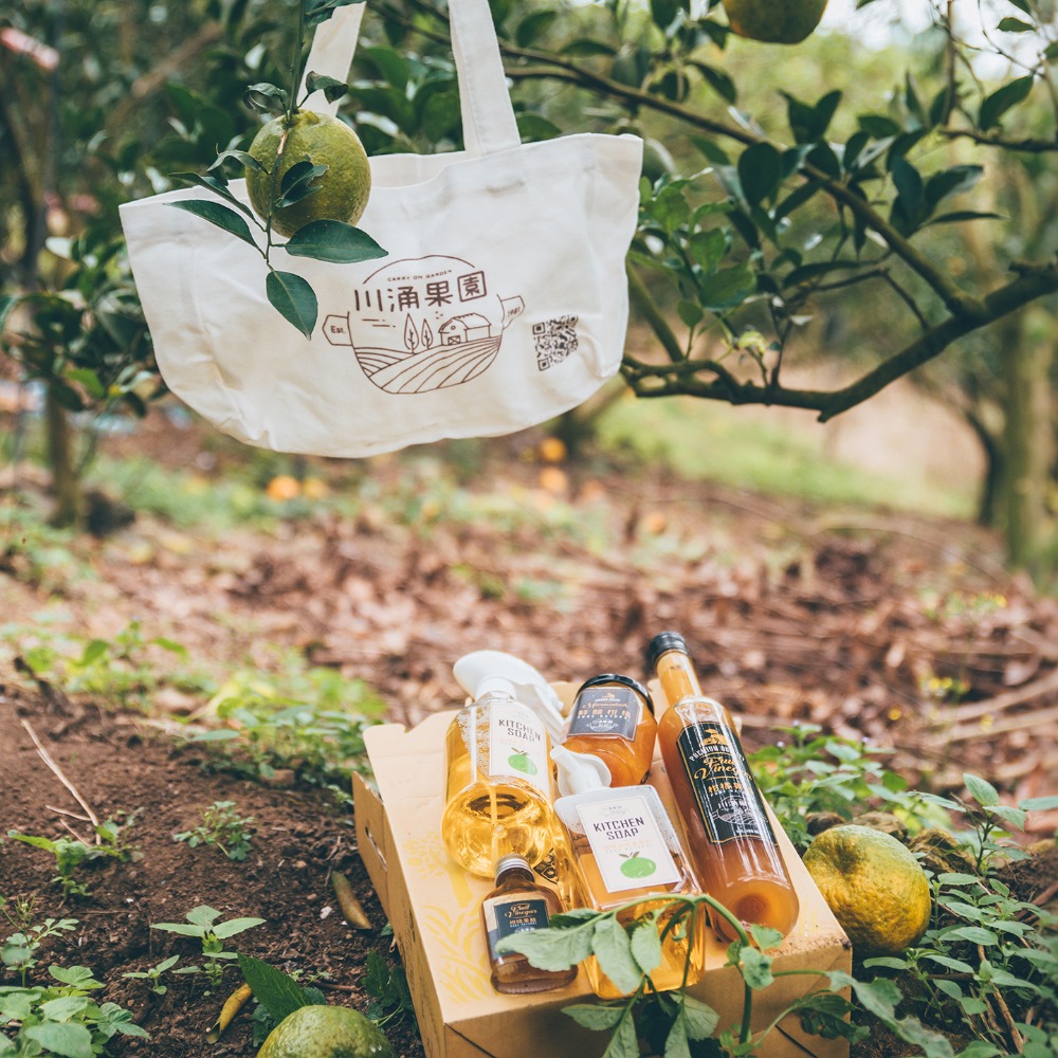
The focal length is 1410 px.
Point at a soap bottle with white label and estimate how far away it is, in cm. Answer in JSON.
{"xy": [630, 867], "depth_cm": 98.0}
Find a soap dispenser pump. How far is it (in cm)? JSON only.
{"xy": [500, 763], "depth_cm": 102.6}
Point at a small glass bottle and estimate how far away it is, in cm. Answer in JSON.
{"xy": [718, 799], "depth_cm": 103.2}
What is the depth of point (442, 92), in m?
1.255
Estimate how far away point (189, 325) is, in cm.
107.6
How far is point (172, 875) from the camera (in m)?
1.193
